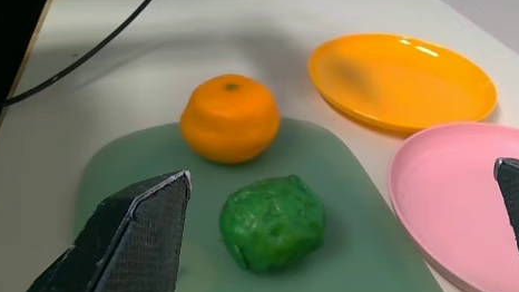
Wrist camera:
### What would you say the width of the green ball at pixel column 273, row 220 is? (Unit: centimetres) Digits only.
5.9

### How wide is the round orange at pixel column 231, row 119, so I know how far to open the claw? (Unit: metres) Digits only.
0.066

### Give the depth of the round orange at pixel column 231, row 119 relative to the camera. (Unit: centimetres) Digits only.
30.5

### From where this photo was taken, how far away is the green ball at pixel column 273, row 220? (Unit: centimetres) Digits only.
24.5

